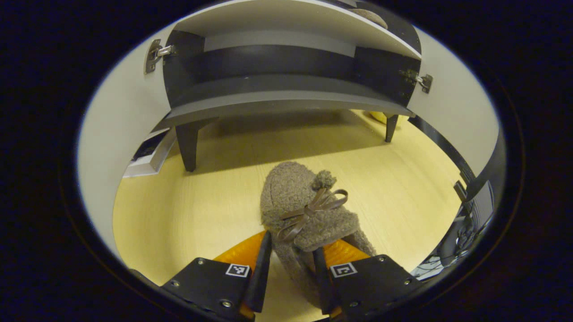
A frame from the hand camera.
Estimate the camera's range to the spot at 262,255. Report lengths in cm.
Roughly 8.2 cm.
